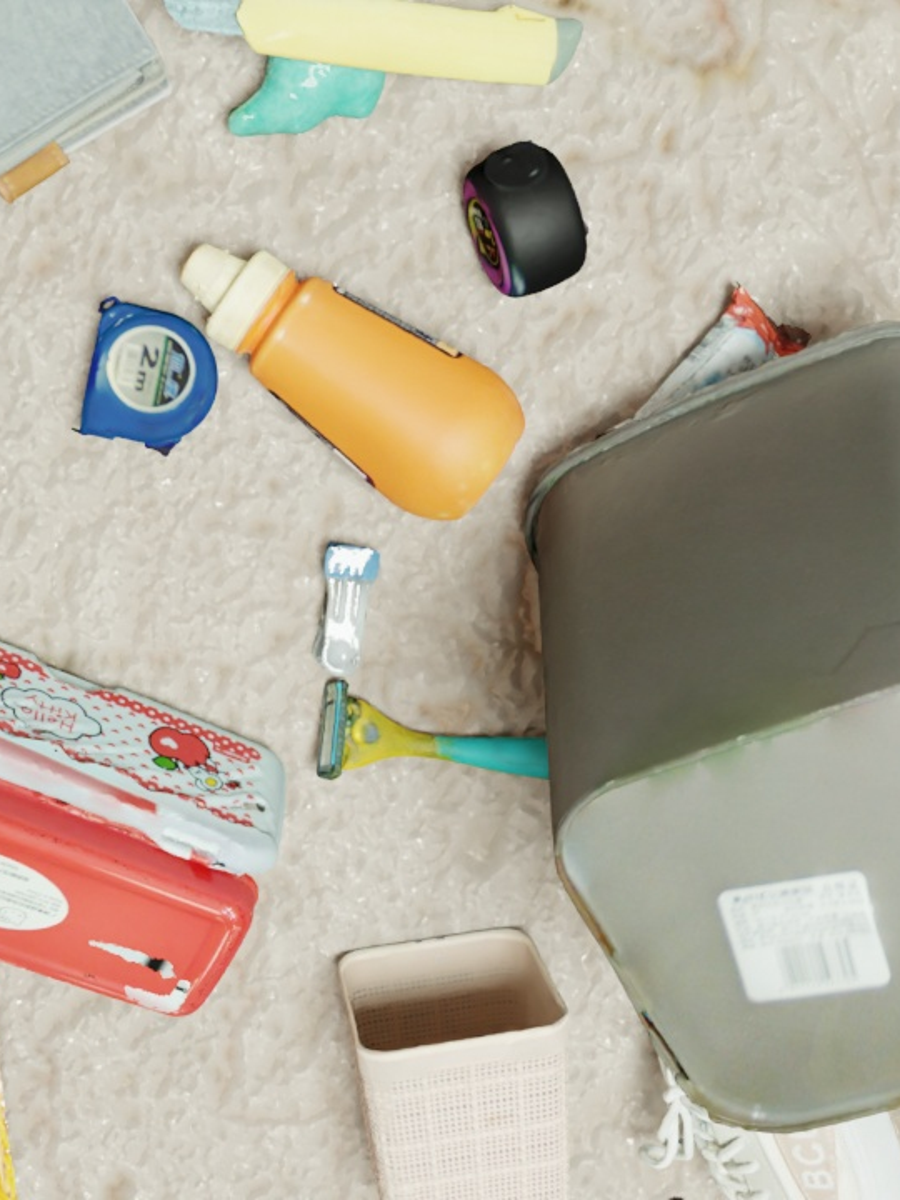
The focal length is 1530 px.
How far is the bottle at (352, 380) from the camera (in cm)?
61.3
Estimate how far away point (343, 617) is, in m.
0.641
